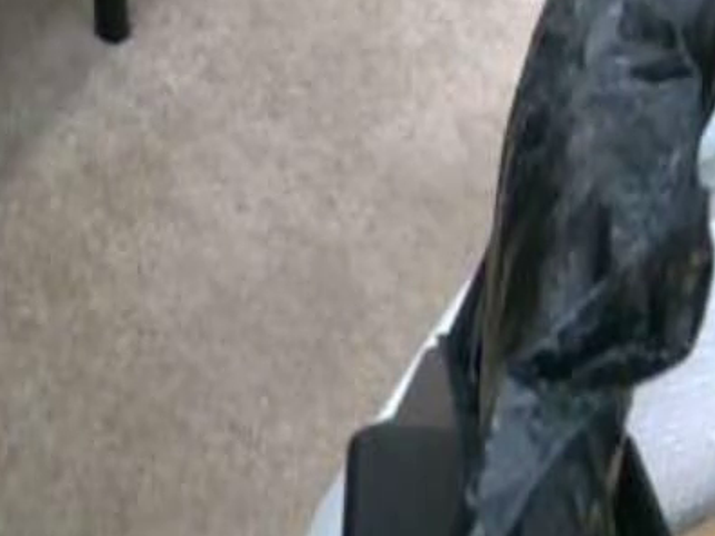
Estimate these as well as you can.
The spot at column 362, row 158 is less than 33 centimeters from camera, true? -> No
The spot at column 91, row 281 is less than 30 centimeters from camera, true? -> No
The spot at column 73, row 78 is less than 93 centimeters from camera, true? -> Yes
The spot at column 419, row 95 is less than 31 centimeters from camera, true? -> No
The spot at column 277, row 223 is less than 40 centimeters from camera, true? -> No
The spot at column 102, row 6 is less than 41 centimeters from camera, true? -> No
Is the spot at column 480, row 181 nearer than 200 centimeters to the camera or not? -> Yes
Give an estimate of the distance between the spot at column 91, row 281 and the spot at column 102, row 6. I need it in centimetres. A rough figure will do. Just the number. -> 18
